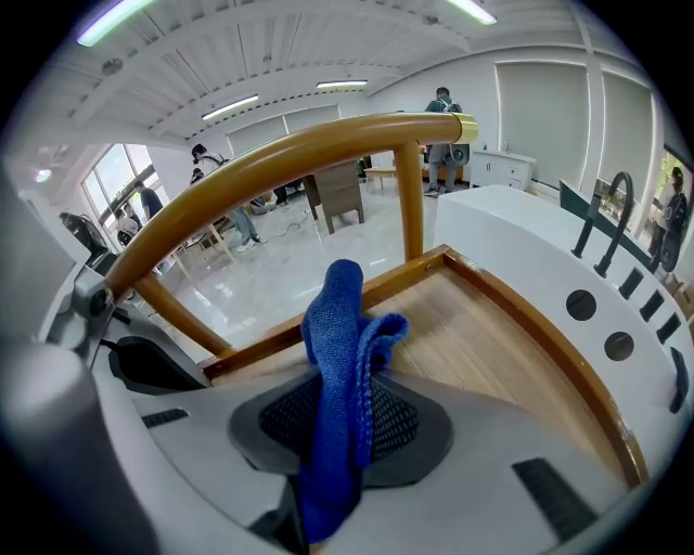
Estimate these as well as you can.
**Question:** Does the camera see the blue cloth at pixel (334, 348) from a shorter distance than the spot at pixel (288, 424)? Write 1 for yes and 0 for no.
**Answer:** 0

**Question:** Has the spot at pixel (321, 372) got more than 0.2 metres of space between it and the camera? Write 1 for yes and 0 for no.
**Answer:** 0

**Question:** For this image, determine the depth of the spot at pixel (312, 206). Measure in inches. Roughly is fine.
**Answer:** 82 inches

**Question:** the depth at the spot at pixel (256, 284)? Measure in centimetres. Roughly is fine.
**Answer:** 149 centimetres

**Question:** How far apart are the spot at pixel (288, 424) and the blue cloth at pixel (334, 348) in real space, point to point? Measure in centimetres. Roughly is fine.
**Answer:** 5 centimetres

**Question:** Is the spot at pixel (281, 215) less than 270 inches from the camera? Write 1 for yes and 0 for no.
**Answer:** 1

